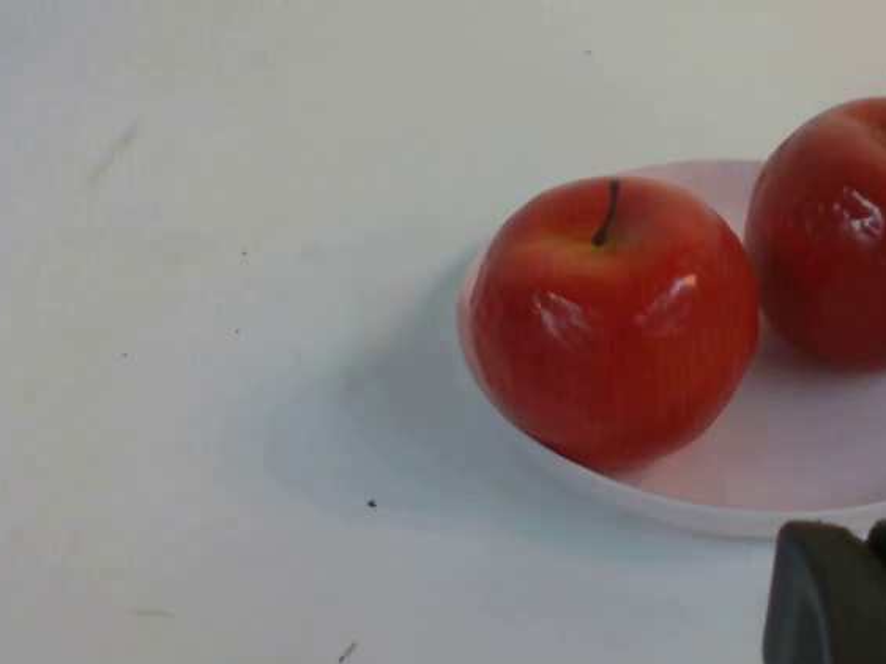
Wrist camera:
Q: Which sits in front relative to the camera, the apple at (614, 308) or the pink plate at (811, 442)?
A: The nearer one is the apple.
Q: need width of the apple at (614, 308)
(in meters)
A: Around 0.078 meters, I'd say.
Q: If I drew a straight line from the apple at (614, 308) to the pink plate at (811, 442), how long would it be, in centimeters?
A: About 9.3 centimeters.
